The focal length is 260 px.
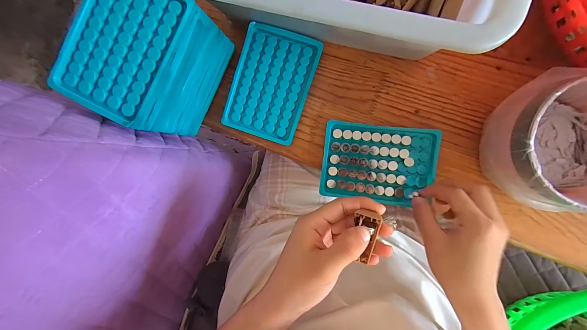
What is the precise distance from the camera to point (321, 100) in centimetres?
32.8

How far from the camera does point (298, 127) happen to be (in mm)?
335

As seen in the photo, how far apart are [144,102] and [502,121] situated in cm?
34.8

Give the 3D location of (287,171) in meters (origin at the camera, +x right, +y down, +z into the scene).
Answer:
(-0.009, 0.010, 0.373)

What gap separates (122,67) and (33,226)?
0.483 ft

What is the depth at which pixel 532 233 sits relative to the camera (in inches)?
11.66

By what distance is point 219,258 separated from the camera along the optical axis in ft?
1.494

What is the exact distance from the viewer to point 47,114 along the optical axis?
0.213 metres

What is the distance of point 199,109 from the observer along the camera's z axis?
1.069ft

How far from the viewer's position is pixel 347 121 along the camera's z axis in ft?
1.069

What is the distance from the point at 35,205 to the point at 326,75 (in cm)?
29.6

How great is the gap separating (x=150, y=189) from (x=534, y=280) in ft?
1.795

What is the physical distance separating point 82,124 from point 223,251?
0.303 m

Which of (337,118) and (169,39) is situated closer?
(169,39)

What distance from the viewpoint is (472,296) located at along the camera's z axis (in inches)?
9.14

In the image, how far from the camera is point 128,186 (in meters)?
0.231

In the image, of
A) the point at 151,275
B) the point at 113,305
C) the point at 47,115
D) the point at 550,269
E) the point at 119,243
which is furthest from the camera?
the point at 550,269

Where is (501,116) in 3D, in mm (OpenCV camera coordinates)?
(211, -50, 263)

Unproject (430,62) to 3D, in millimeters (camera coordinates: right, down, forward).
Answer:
(162, -122, 307)

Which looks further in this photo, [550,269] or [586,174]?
[550,269]

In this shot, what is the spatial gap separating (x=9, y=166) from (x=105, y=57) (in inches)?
5.27

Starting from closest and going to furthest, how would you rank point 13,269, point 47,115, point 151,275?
point 13,269, point 47,115, point 151,275

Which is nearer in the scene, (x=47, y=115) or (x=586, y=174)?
(x=47, y=115)
